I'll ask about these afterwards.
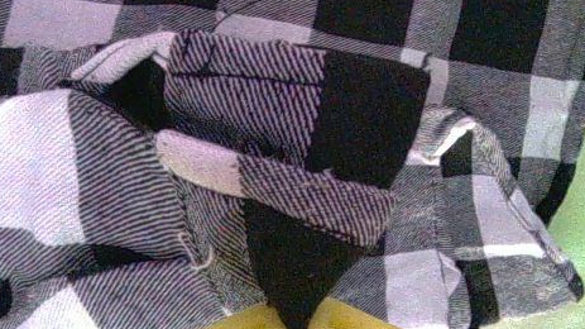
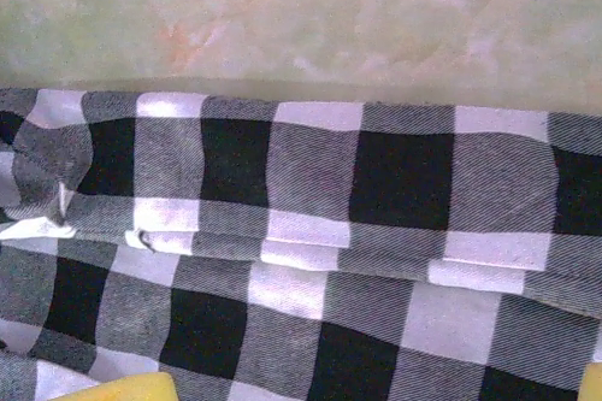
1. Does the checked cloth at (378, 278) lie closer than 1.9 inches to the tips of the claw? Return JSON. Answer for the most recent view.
{"value": false}
